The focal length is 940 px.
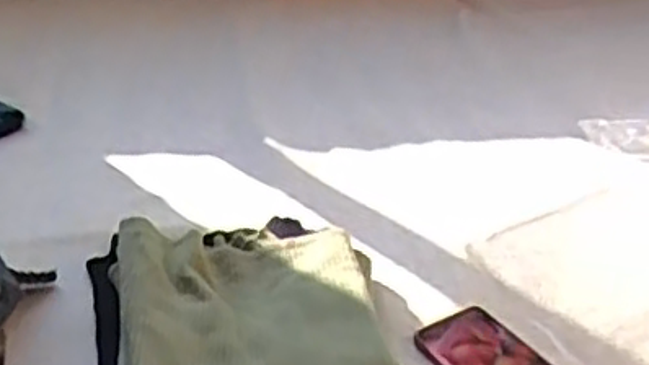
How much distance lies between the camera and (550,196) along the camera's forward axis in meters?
1.18

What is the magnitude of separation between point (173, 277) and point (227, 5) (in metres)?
0.70

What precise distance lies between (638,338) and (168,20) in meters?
0.91

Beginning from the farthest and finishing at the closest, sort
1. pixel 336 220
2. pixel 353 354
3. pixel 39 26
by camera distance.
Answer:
pixel 39 26
pixel 336 220
pixel 353 354

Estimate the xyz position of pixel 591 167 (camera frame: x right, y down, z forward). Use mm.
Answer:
(314, -18, 1126)

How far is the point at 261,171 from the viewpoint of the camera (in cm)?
107.6

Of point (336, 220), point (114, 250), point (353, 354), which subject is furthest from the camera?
point (336, 220)

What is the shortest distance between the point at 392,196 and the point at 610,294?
39.0 cm

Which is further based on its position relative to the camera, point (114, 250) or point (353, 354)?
point (114, 250)

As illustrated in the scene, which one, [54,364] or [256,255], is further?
[256,255]

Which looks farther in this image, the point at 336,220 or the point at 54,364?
the point at 336,220

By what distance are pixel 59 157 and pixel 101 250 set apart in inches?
8.22

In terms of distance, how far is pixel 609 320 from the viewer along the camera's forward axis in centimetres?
85.7

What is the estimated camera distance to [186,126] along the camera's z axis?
1.19 meters

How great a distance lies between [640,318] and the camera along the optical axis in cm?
82.9

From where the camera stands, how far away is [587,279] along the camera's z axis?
0.86m

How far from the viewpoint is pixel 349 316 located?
79.0 centimetres

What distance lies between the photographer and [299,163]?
1097 mm

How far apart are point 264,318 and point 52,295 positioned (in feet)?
0.66

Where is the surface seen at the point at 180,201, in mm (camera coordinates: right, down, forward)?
(-156, 20, 1012)

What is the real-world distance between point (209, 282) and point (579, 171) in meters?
0.52

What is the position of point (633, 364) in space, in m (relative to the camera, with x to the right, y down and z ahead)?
(0.256, 0.151, 0.789)

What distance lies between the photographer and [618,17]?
132.6 cm
